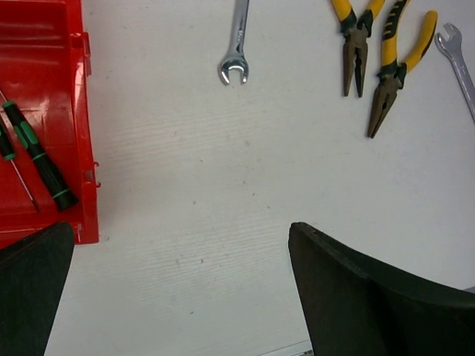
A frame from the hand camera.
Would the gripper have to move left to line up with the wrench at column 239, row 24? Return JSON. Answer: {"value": false}
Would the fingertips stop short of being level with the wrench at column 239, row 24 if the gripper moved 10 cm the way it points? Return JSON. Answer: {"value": true}
